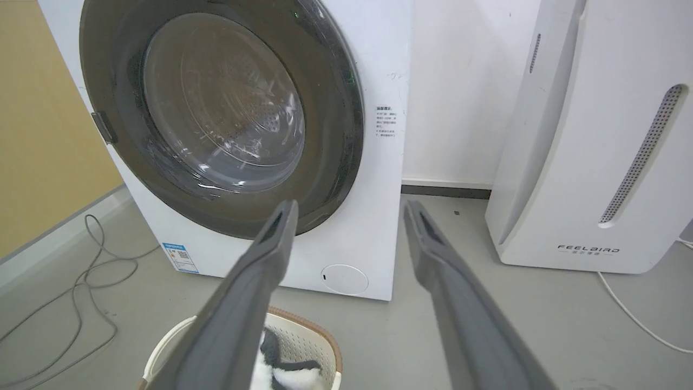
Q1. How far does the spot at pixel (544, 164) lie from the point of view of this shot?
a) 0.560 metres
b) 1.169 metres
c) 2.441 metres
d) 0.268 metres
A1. a)

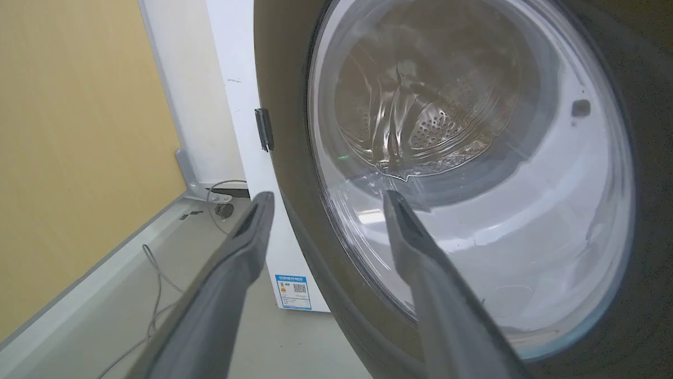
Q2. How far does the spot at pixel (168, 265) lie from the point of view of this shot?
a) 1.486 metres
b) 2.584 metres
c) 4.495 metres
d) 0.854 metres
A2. d)

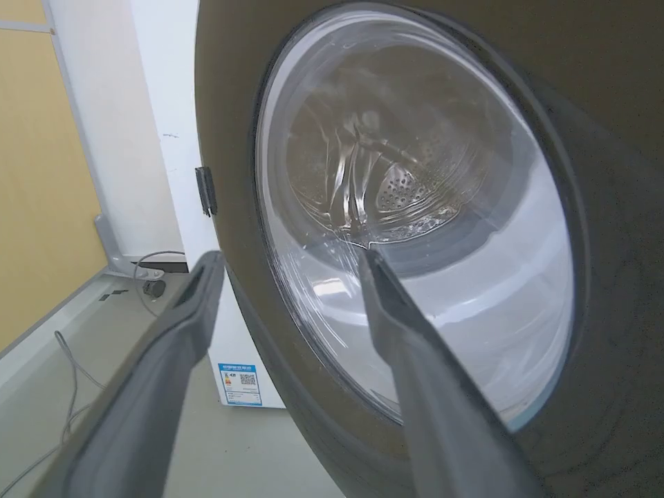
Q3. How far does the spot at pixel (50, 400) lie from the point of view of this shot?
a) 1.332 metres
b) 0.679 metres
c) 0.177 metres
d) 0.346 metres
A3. b)

